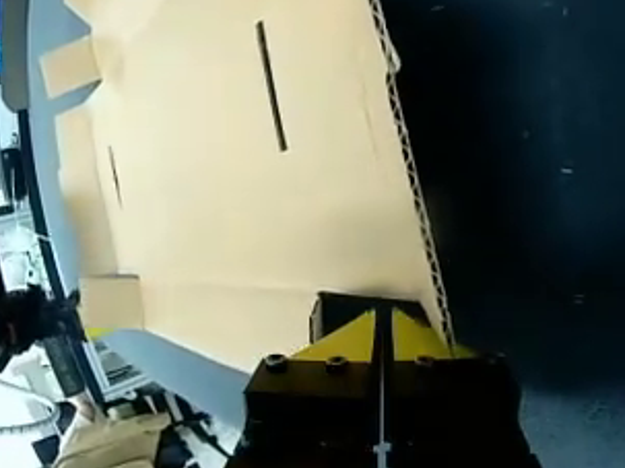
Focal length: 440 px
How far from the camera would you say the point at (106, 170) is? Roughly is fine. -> 30 cm
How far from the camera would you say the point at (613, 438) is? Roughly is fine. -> 8 cm
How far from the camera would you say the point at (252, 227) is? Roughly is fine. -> 16 cm
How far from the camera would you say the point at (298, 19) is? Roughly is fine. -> 12 cm
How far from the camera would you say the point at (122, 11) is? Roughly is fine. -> 22 cm
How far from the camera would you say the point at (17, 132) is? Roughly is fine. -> 118 cm
